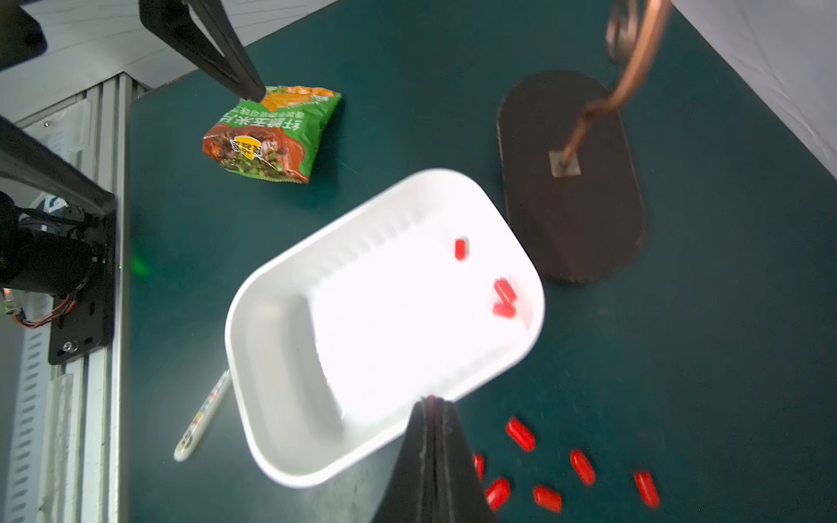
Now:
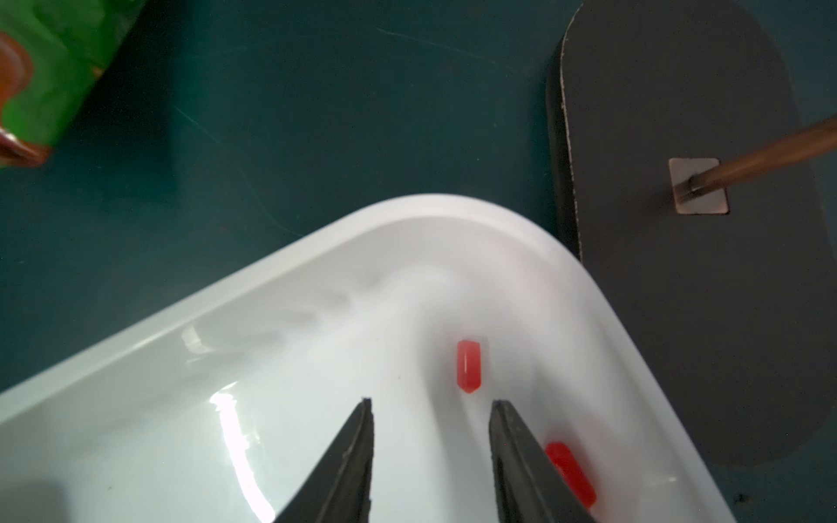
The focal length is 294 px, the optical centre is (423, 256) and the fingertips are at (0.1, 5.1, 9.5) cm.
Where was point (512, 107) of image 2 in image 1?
[482, 140]
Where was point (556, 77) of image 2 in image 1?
[496, 125]
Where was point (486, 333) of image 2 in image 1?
[467, 235]
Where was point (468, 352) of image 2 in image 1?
[459, 244]
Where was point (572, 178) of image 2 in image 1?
[502, 167]
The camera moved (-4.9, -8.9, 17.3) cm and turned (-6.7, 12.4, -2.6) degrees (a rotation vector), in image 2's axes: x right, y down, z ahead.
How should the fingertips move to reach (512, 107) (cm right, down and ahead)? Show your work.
Match in image 1: (482, 140)
Lens distortion: small
With the camera's turn undone = (482, 140) rotated by (6.7, -12.4, 2.6) degrees = (425, 103)
Disparity in x = 425 - 512 = -87 px
Pixels from centre = 425 - 423 = 2 px
Depth = (focal length * move right - pixels from centre * move ahead) / disparity = (294 * (-4.9) - 2 * 17.3) / (-87) = (-1440.6 - 34.6) / (-87) = -1475.2 / (-87) = 17.0 cm
Right of the camera ≈ 5.1 cm
Down from the camera ≈ -8.0 cm
Offset = (right, down, depth) - fingertips = (5.1, -8.0, 17.0) - (0.1, 5.1, 9.5) = (5.0, -13.1, 7.5) cm
Between the fingers? no
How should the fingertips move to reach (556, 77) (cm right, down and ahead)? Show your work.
Match in image 1: (496, 125)
Lens distortion: small
With the camera's turn undone = (496, 125) rotated by (6.7, -12.4, 2.6) degrees = (440, 89)
Disparity in x = 440 - 556 = -116 px
Pixels from centre = 440 - 423 = 17 px
Depth = (focal length * move right - pixels from centre * move ahead) / disparity = (294 * (-4.9) - 17 * 17.3) / (-116) = (-1440.6 - 294.1) / (-116) = -1734.7 / (-116) = 15.0 cm
Right of the camera ≈ 6.7 cm
Down from the camera ≈ -8.6 cm
Offset = (right, down, depth) - fingertips = (6.7, -8.6, 15.0) - (0.1, 5.1, 9.5) = (6.6, -13.7, 5.5) cm
Between the fingers? no
